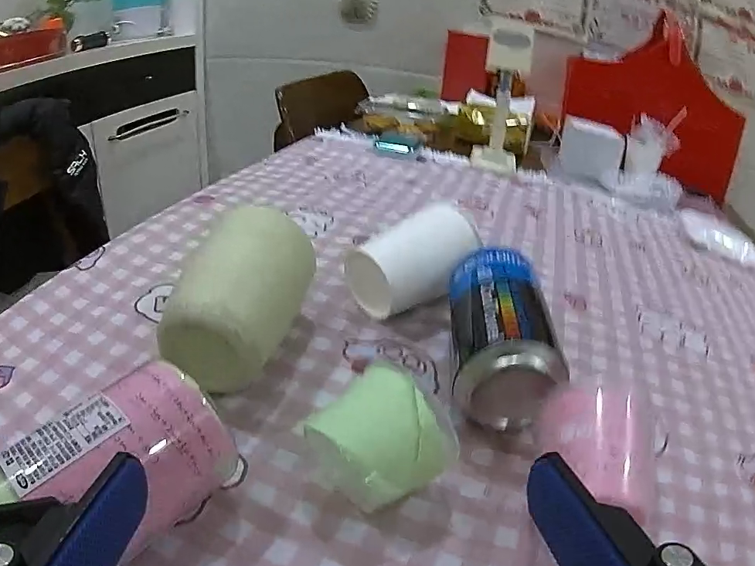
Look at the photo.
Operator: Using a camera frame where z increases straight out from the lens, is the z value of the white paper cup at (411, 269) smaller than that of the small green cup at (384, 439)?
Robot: no
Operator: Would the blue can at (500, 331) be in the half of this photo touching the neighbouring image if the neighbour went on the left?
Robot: no
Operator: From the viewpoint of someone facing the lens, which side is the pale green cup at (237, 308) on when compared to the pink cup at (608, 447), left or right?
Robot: right
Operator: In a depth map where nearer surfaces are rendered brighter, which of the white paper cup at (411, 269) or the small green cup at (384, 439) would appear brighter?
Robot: the small green cup
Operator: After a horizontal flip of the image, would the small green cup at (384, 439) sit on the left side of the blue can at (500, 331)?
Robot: no
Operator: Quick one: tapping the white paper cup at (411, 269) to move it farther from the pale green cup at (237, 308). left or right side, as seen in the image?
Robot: left
